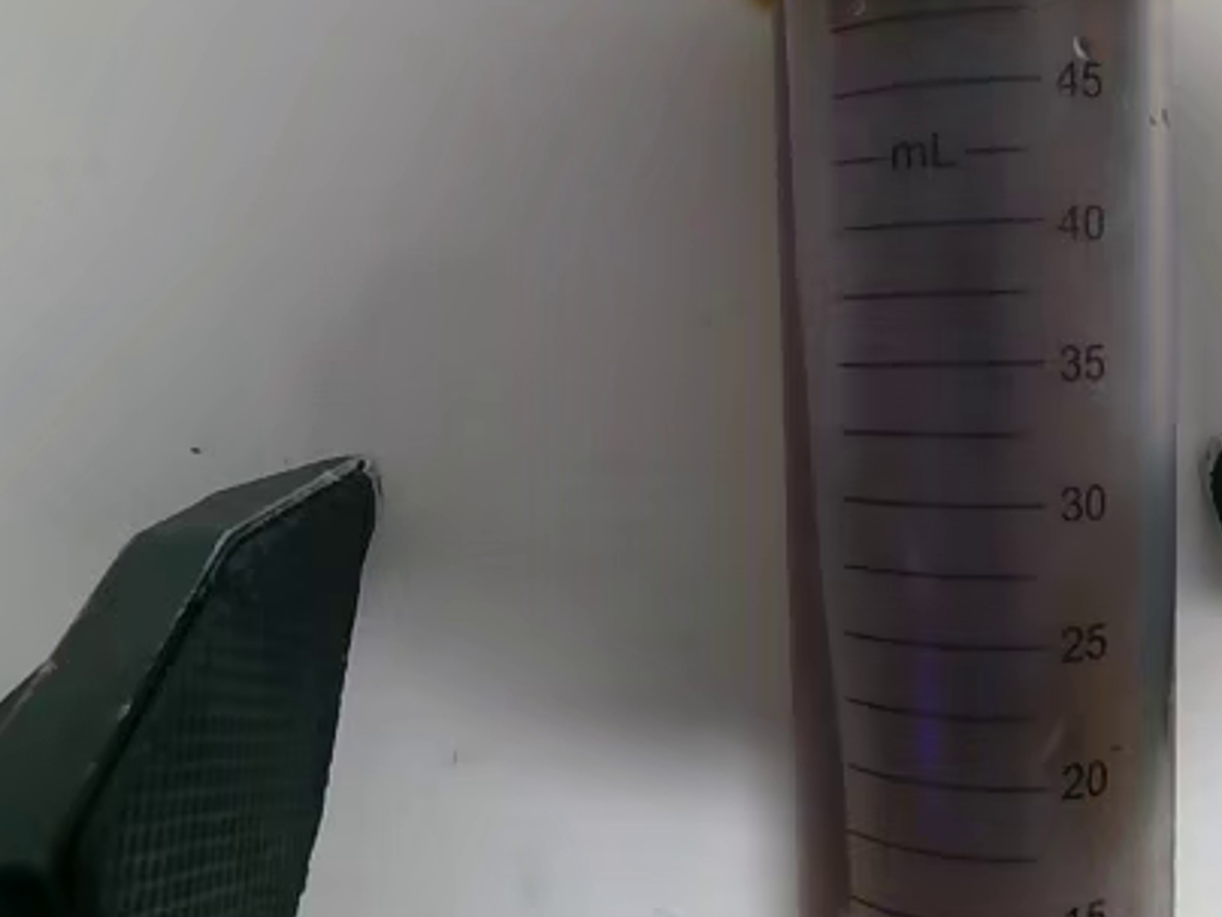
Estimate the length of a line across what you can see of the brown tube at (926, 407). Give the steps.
Real size ~ 2.7 cm
Edges: (784, 407), (1172, 407)
Apparent size = 1172 - 784 = 388 px
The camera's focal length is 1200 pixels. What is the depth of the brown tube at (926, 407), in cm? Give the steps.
Depth = focal length * real size / apparent size = 1200 * 2.7 / 388 = 8.4 cm
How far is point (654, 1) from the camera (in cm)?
10.1
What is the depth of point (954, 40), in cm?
7.8
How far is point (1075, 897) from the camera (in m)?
0.08
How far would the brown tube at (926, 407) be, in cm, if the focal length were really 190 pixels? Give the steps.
Depth = focal length * real size / apparent size = 190 * 2.7 / 388 = 1.3 cm
